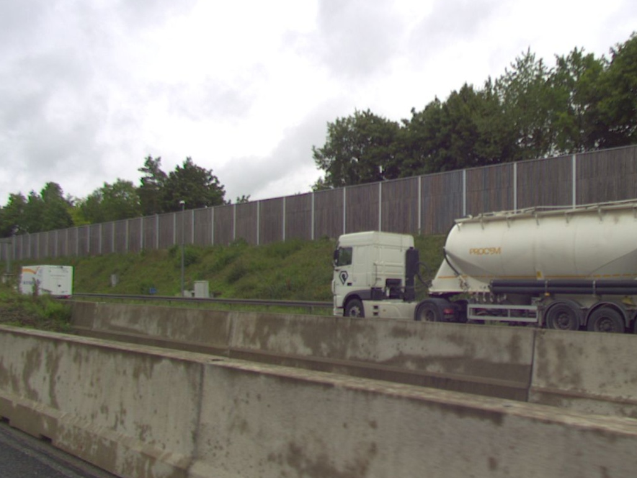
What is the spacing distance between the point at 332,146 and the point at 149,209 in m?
33.6

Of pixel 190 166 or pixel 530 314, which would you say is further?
pixel 190 166

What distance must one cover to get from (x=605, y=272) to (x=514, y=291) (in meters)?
2.90

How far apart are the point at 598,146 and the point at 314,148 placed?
24.3 metres

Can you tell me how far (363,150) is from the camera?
5063 cm

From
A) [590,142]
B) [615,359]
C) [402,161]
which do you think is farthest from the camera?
[402,161]

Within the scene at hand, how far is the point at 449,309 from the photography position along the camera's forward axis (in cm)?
1958

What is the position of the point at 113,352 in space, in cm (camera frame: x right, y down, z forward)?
(-411, 227, 1326)

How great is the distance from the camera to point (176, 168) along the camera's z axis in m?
73.7

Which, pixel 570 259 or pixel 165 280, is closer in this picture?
pixel 570 259

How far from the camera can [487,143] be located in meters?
42.8

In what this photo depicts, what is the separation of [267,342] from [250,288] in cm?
3740

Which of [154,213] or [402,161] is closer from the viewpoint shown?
[402,161]

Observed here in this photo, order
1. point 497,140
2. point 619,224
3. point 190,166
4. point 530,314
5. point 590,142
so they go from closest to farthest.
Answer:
1. point 619,224
2. point 530,314
3. point 590,142
4. point 497,140
5. point 190,166

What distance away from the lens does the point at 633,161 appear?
31957mm

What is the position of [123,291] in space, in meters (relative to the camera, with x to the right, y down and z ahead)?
(-18.56, 4.96, 62.91)

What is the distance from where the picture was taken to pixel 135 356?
41.0 ft

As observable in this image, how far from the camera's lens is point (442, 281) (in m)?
22.5

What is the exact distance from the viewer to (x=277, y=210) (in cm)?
5677

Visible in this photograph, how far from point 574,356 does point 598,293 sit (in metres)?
10.7

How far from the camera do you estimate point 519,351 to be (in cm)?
672

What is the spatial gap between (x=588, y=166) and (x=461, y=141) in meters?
11.0

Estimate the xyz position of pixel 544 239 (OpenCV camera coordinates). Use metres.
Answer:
(6.53, 0.00, 17.16)
